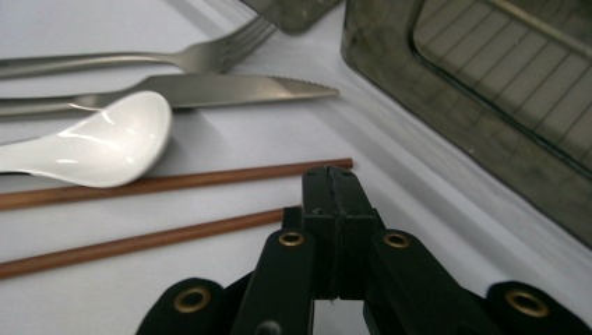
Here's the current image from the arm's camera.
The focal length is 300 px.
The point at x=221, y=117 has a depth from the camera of 15cm.
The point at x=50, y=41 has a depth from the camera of 17cm.
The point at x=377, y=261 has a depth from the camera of 6cm.
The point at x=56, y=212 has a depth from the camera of 13cm.
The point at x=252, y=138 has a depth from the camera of 14cm.
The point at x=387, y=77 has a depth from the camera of 13cm.
